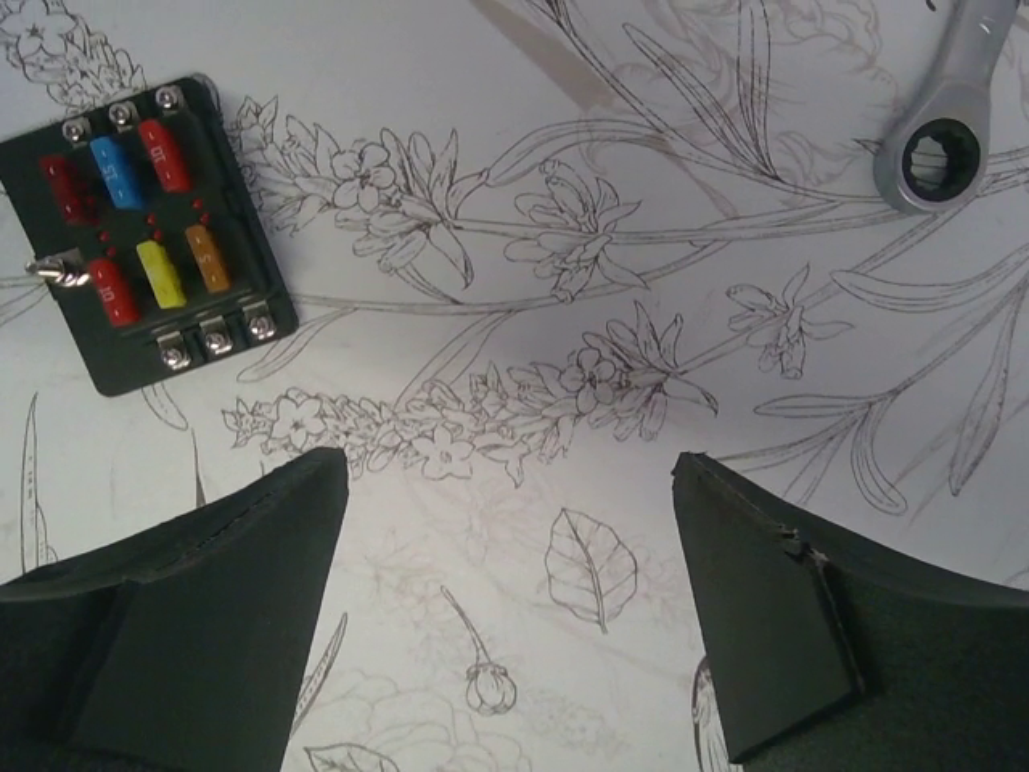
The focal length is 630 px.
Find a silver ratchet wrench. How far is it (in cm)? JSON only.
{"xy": [930, 161], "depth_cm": 20.9}
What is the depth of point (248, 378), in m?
0.215
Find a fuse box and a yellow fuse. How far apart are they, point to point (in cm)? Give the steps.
Fuse box: at (126, 192), depth ≈ 17.7 cm
Yellow fuse: at (163, 274), depth ≈ 18.1 cm
Difference in the image plane ≈ 2.4 cm
Depth difference = 18.1 - 17.7 = 0.4 cm
Distance = √(difference in the image plane² + depth difference²) = √(2.4² + 0.4²) = 2.4 cm
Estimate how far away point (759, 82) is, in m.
0.206
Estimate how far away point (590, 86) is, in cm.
20.5
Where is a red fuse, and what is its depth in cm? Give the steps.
Location: (166, 156)
Edges: (150, 120), (181, 192)
Span in the image = √((181 - 150)² + (192 - 120)²) = 78 px
True span ≈ 2.1 cm
Distance = focal length × true span / span in the image = 630 × 2.1 / 78 = 17.0 cm
